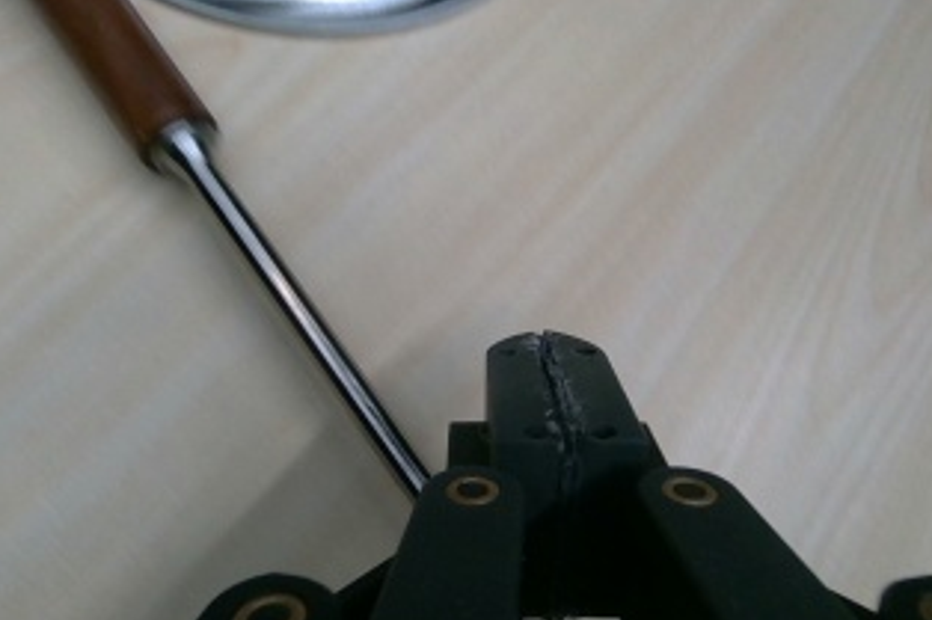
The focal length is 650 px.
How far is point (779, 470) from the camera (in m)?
0.149
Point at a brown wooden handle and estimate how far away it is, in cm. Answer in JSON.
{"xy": [135, 78], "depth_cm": 13.5}
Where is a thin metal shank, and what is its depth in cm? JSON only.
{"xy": [179, 155], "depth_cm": 13.5}
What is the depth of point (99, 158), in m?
0.140
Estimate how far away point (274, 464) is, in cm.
12.8
